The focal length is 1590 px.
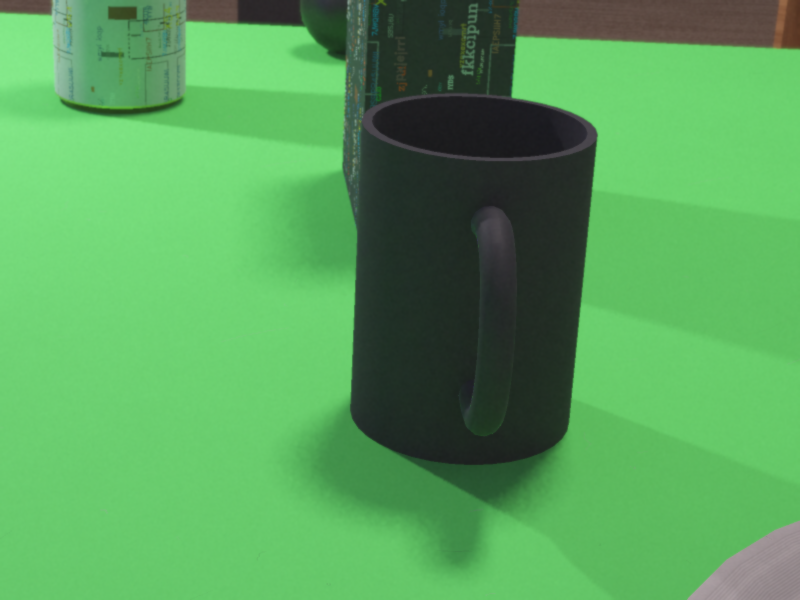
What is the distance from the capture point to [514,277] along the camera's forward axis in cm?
41.6

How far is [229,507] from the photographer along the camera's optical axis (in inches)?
17.34

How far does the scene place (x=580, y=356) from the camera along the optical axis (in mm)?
546

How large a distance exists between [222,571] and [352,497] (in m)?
0.05

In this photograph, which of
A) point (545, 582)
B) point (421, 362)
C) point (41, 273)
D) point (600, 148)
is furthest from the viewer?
point (600, 148)

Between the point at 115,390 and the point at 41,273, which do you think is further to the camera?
the point at 41,273

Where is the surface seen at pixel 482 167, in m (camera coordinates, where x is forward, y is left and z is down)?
(0.435, -0.023, -0.036)

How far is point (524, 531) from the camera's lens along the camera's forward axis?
1.431 ft

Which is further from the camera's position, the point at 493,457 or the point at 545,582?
the point at 493,457

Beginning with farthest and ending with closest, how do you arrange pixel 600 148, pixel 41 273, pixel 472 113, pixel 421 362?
pixel 600 148
pixel 41 273
pixel 472 113
pixel 421 362

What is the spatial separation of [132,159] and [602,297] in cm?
24.3

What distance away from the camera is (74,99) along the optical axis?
0.79 m

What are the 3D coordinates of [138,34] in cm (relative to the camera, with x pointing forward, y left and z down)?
(77.2, 12.7, -12.9)

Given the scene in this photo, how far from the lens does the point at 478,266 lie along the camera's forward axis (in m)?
0.45

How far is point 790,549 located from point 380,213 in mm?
147

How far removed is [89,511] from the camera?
43.5 centimetres

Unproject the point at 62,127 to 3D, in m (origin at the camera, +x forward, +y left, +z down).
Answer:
(0.764, 0.162, -0.083)

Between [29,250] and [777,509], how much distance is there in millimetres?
307

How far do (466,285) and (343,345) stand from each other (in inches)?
4.17

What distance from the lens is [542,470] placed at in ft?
1.54

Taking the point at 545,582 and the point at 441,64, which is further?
the point at 441,64

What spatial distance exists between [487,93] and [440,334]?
0.19 meters

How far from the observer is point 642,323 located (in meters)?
0.57
